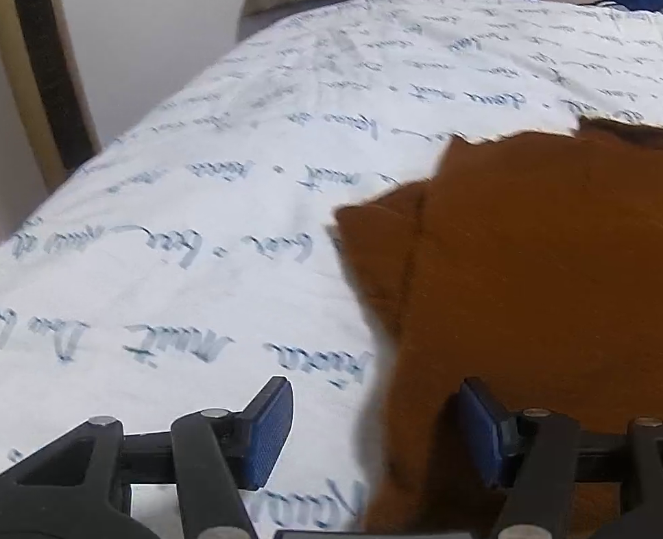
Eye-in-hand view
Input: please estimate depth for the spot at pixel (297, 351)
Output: Looks like 20.7 centimeters.
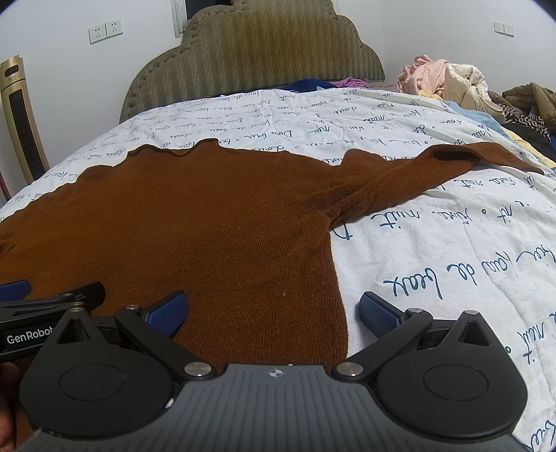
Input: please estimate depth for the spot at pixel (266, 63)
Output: Looks like 128.2 centimeters.
